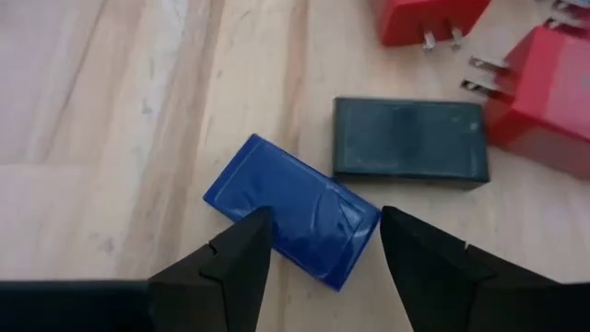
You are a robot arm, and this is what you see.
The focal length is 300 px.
[request] What is the longest measurement of the blue block at (324, 219) in inches? Round it. Just the number.
[reply] 2
[request] How far does the red block at (408, 17) lie from the point of view of this shot in inches? Round it. Just the number.
[reply] 5
[request] Estimate the blue block at (324, 219)'s real width, not how big it looks in the image. Report lengths in inches. Round it. Just the number.
[reply] 1
[request] How far is the blue block at (324, 219) from me, looking through this camera in inches? Round it. Just the number.
[reply] 4
[request] Can you estimate how far the blue block at (324, 219) is from the red block at (408, 17) in inches? Round it. Just the number.
[reply] 3
